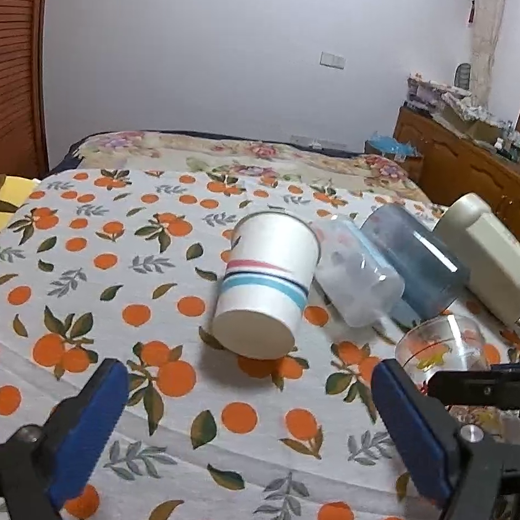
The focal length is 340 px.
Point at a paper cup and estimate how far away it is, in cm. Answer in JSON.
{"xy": [274, 253], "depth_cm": 21.7}
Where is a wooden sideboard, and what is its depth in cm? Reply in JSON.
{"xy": [458, 168], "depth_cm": 159.8}
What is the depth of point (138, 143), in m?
1.19
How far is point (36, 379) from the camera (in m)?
0.17
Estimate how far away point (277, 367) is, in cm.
21.9
